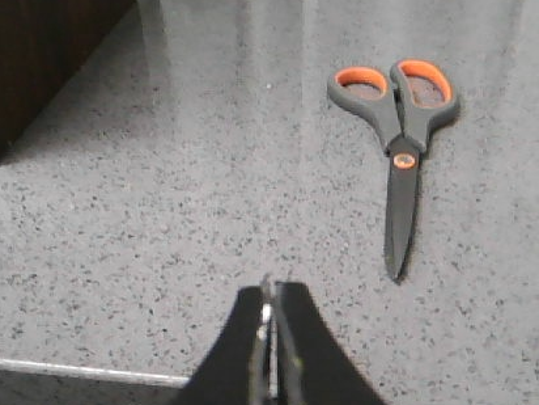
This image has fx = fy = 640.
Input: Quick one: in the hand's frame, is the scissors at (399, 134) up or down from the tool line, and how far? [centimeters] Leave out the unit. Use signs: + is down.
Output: 4.3
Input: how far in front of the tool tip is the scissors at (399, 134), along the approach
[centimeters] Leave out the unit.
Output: 24.0
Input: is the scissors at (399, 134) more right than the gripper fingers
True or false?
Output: True
